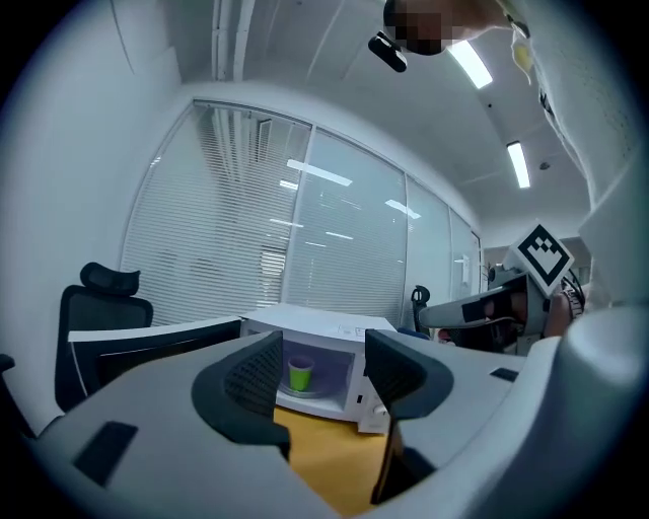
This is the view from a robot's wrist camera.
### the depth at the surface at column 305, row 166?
approx. 1.100 metres

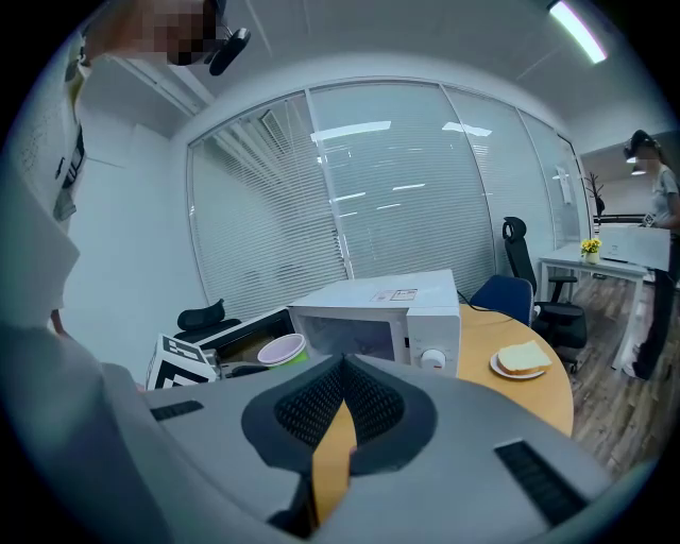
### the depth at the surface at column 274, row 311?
approx. 0.450 metres

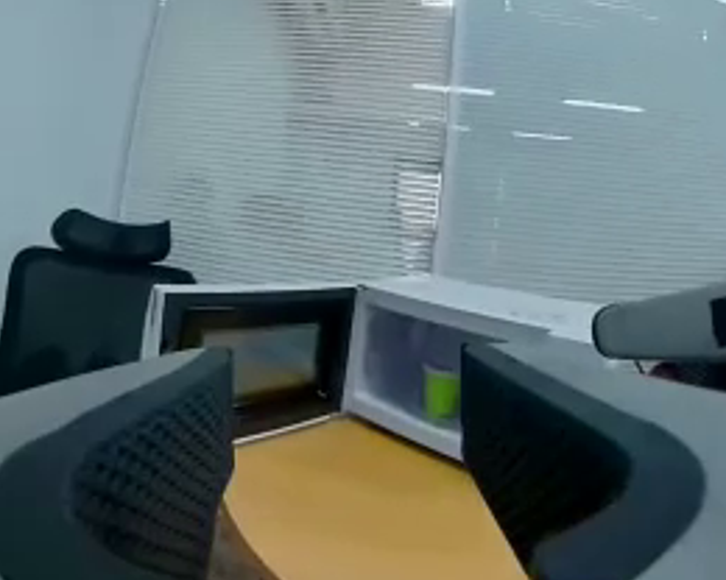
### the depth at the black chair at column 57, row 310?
approx. 1.097 metres

